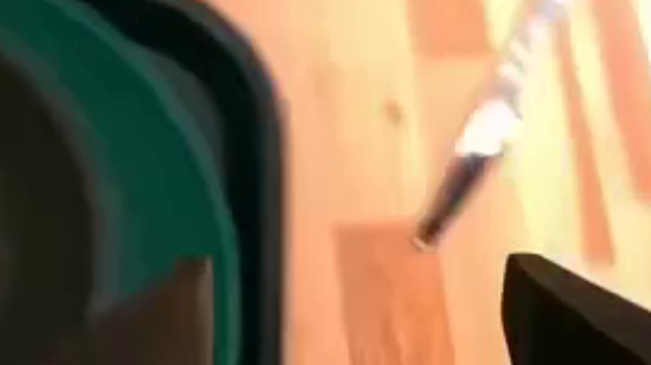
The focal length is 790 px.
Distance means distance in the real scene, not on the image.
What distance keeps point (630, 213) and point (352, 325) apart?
155 millimetres

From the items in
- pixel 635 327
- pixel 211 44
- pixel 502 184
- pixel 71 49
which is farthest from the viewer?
pixel 502 184

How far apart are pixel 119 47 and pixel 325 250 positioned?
131 millimetres

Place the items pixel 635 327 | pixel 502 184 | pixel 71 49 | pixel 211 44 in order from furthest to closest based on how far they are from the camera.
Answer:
1. pixel 502 184
2. pixel 211 44
3. pixel 71 49
4. pixel 635 327

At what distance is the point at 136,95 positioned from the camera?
0.845ft

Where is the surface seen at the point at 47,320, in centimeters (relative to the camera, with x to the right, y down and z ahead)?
(-9.0, 4.4, 25.1)

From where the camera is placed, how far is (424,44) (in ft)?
1.23

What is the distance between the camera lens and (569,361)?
86 millimetres

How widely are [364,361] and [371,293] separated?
0.093ft

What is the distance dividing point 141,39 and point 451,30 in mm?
154

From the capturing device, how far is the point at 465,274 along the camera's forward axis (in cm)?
35.3

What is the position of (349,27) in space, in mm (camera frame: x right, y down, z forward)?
(11, -72, 364)

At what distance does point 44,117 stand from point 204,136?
0.08m

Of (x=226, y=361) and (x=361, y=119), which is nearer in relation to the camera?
(x=226, y=361)

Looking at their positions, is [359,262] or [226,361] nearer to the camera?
[226,361]

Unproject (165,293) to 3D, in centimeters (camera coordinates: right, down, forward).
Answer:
(-1.9, 1.3, 9.1)

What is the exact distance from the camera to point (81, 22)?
244mm

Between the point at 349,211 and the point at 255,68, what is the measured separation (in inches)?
2.98

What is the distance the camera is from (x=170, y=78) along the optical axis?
31.1 centimetres

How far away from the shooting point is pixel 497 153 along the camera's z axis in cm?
37.2

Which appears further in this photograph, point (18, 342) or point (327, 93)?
point (327, 93)

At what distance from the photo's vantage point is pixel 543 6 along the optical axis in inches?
15.74

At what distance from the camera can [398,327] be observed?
338 mm
